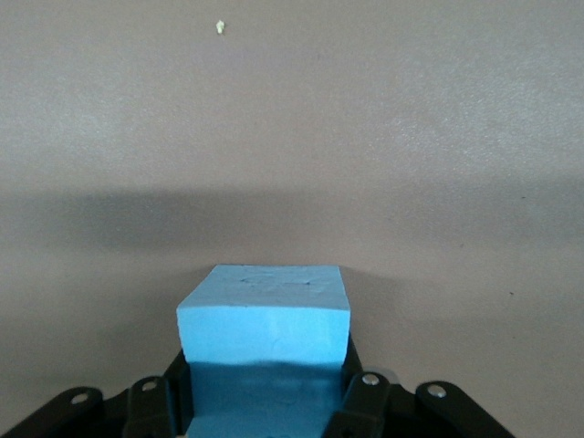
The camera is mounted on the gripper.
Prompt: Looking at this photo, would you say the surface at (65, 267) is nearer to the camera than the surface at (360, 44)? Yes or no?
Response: No

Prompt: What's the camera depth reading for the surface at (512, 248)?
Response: ~0.169 meters

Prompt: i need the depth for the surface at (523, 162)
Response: ~0.163 meters

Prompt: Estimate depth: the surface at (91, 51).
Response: ~0.171 meters

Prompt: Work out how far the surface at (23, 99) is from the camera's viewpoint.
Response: ~0.177 meters

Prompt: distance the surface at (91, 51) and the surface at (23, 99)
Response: ~0.044 meters

